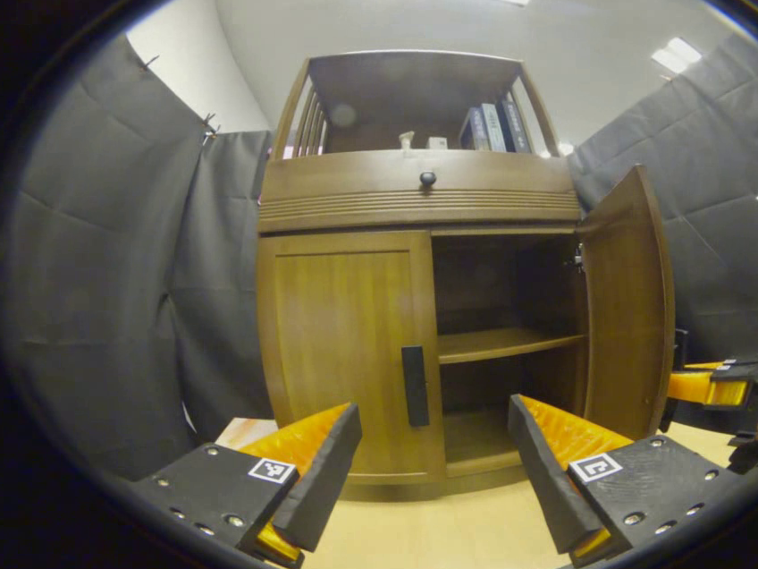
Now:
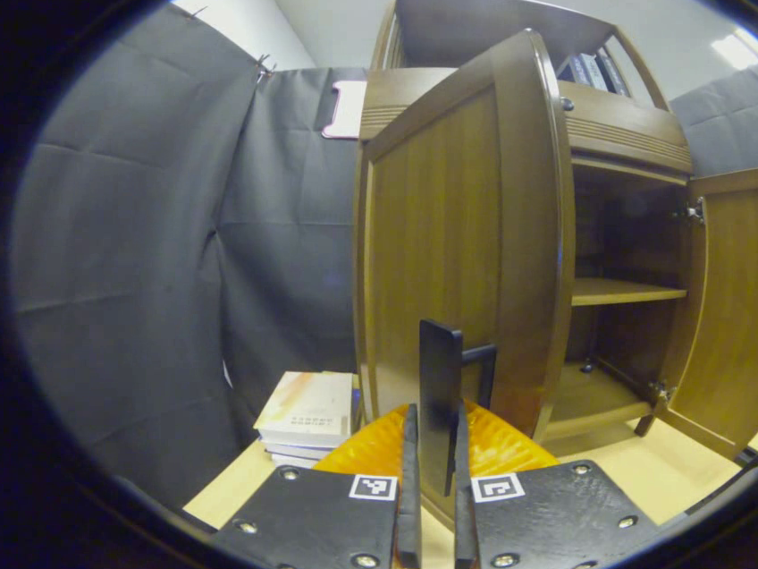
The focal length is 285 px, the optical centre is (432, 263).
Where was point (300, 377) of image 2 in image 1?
[246, 422]
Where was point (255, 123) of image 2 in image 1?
[199, 190]
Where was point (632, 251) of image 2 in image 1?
[537, 300]
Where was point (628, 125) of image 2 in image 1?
[505, 184]
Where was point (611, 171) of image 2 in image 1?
[484, 235]
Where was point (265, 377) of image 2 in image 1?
[220, 424]
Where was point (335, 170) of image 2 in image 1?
hidden
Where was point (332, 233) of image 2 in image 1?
hidden
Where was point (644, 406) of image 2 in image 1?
hidden
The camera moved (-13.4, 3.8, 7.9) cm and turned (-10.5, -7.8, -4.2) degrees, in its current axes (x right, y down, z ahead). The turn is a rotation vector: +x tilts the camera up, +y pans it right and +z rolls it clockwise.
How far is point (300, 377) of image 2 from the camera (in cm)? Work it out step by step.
Match in image 1: (246, 422)
Lens distortion: too large to triangulate
Depth ≈ 61.3 cm
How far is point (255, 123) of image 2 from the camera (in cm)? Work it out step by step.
Match in image 1: (199, 190)
Lens distortion: too large to triangulate
Depth ≈ 86.5 cm
